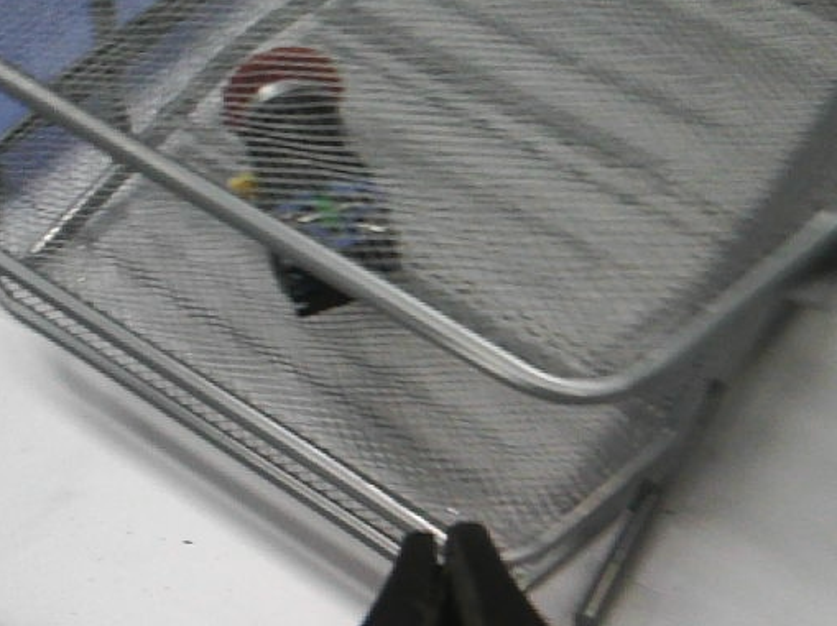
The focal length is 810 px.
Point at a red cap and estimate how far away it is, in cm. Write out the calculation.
Position in the image: (275, 64)
Edges: (222, 97), (332, 64)
Size in pixels = sqrt((332 - 222)^2 + (97 - 64)^2) = 115 px
Real size ≈ 3.4 cm
Depth = focal length * real size / size in pixels = 810 * 3.4 / 115 = 23.9 cm
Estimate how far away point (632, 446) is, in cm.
25.0
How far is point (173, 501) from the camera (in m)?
0.306
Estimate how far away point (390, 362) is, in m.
0.329
